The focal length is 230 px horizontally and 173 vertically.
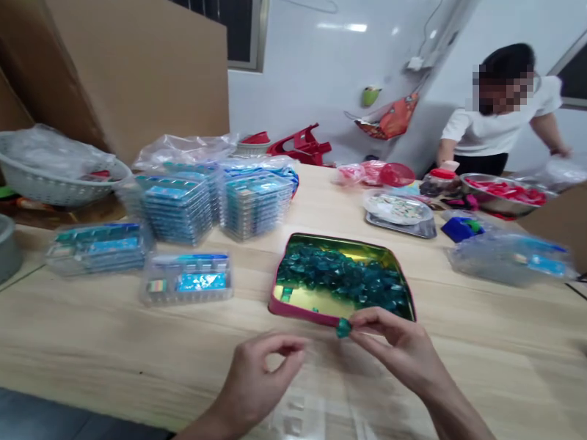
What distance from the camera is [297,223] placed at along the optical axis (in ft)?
2.199

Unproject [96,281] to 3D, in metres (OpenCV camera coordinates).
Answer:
(-0.374, 0.154, 0.394)

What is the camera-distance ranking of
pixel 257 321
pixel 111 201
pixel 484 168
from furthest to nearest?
pixel 484 168, pixel 111 201, pixel 257 321

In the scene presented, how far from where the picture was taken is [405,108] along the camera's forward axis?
1.586 meters

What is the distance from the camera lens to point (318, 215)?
0.738m

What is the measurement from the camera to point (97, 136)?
1.834 feet

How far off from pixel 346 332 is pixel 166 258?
1.105 feet

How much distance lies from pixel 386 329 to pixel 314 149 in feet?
5.404

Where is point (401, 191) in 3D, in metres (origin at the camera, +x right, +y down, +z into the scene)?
(0.418, -0.147, 0.953)

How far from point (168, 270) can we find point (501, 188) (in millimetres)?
1372

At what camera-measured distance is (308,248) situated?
536 mm

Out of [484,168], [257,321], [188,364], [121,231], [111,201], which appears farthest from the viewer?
[484,168]

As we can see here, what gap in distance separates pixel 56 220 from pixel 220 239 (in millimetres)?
365

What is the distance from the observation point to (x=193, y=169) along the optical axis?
21.18 inches

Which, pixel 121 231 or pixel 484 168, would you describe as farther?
pixel 484 168

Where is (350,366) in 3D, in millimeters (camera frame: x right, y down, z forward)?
(85, 292, 342)

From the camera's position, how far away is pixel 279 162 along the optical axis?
810 millimetres

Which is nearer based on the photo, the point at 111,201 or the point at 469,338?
the point at 469,338

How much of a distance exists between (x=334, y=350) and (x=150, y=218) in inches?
18.61

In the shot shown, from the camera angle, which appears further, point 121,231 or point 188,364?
point 121,231

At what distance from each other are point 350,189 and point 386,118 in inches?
40.90

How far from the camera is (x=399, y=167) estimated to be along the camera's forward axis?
1.032 meters

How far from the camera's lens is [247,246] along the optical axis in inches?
21.76
